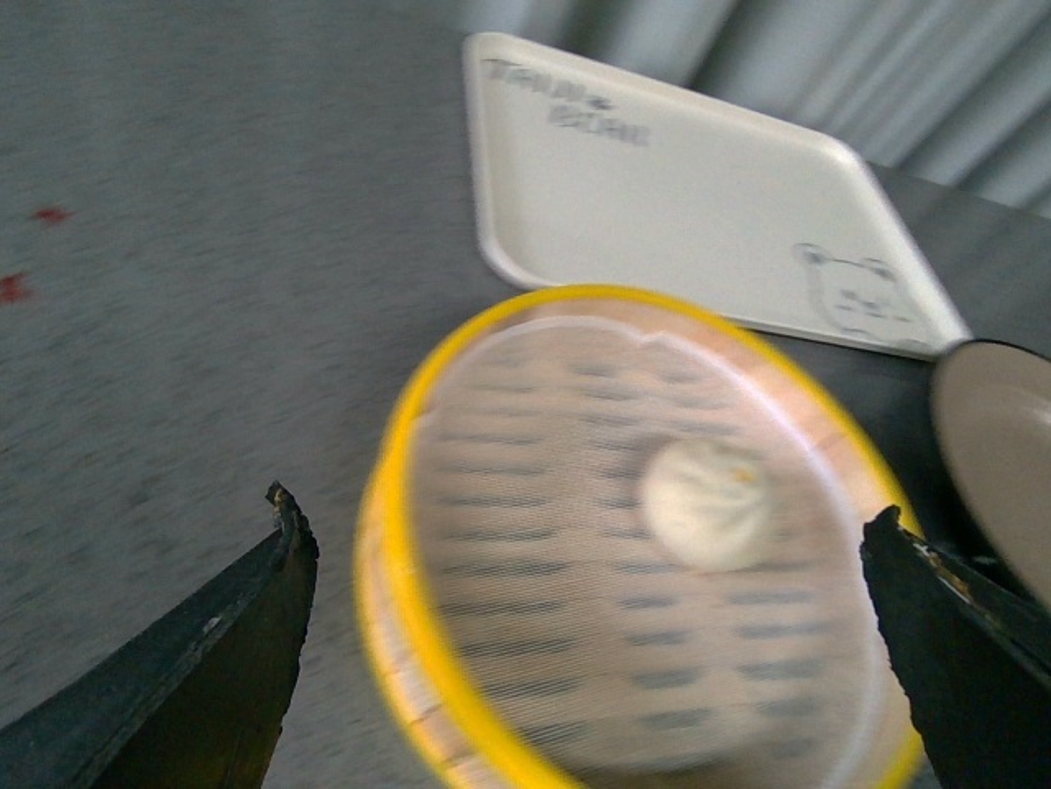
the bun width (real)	0.05m
